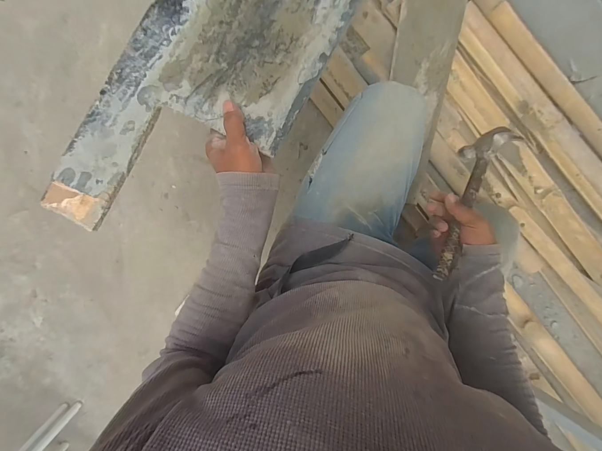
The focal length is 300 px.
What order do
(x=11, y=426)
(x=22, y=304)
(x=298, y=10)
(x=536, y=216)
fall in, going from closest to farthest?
(x=298, y=10) → (x=536, y=216) → (x=22, y=304) → (x=11, y=426)

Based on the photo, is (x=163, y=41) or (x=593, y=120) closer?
(x=163, y=41)

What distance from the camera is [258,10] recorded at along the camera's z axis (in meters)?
0.386

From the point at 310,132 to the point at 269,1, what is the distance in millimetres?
392

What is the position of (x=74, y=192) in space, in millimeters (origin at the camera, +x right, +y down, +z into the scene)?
(-294, -42, 387)

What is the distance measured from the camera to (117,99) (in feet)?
1.279

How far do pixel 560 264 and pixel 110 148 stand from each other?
102.4 centimetres

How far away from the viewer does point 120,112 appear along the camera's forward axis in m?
0.390

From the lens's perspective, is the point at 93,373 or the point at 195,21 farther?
the point at 93,373

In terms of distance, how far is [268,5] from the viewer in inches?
15.22

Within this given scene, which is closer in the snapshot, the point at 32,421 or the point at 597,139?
the point at 597,139

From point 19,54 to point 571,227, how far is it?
4.790 feet

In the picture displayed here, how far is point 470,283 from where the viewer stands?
43.9 cm

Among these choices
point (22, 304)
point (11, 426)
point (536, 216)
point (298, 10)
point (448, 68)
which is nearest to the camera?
point (298, 10)

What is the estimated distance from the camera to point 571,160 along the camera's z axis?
2.418ft

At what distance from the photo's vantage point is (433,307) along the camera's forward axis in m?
0.517

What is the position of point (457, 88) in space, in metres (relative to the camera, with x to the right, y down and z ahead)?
(0.368, -0.322, 0.701)

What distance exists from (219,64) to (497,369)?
55.1 cm

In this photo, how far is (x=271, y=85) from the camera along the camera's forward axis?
38.4cm

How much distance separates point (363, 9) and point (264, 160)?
0.534 m

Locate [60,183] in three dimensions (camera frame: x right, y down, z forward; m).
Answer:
(-0.313, -0.055, 0.390)

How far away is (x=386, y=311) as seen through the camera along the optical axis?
36.3 cm

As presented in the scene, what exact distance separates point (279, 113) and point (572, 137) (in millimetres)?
774
